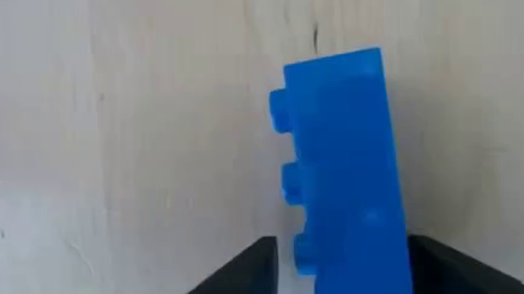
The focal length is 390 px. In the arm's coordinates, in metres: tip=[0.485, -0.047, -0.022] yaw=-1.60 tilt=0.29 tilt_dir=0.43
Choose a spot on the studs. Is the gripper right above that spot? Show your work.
Studs: at (307, 255)
Going straight down, the gripper lands at: (346, 256)
Offset right in the picture ≈ -0.006 m
Offset up in the picture ≈ 0.009 m
Picture right, in the arm's axes = (cos(yaw), sin(yaw)) = (cos(-1.60), sin(-1.60)) = (-0.029, -1.000)
Picture up, in the arm's axes = (-sin(yaw), cos(yaw)) = (1.000, -0.029)
Move = offset right × picture right + offset up × picture up = -0.006 × (-0.029, -1.000) + 0.009 × (1.000, -0.029) = (0.009, 0.006) m
Target = tip + move = (0.485, -0.047) + (0.009, 0.006) = (0.494, -0.041) m
Length of the move = √(0.009² + 0.006²) = 0.011 m
Lined up (within 0.02 m)? 0.011 < 0.02, so yes
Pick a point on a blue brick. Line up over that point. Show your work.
Blue brick: at (345, 205)
Going straight down, the gripper lands at: (346, 256)
Offset right in the picture ≈ 0.001 m
Offset up in the picture ≈ 0.019 m
Picture right, in the arm's axes = (cos(yaw), sin(yaw)) = (cos(-1.60), sin(-1.60)) = (-0.029, -1.000)
Picture up, in the arm's axes = (-sin(yaw), cos(yaw)) = (1.000, -0.029)
Move = offset right × picture right + offset up × picture up = 0.001 × (-0.029, -1.000) + 0.019 × (1.000, -0.029) = (0.019, -0.002) m
Target = tip + move = (0.485, -0.047) + (0.019, -0.002) = (0.504, -0.049) m
Length of the move = √(0.019² + (-0.002)²) = 0.019 m
Lined up before the move (within 0.02 m)? 0.019 < 0.02, so yes
